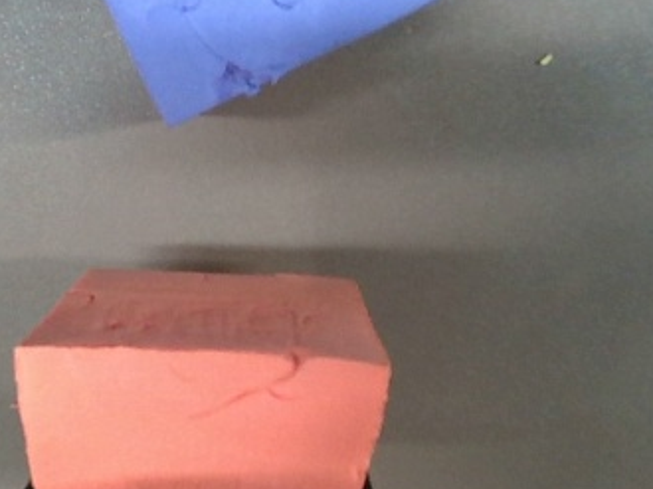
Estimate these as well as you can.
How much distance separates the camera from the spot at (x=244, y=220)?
8.5 inches.
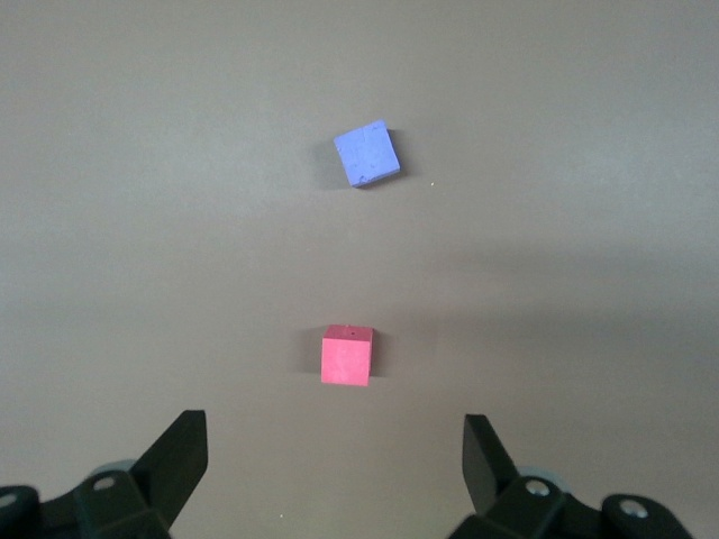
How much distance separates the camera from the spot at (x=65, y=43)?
21.9 inches.
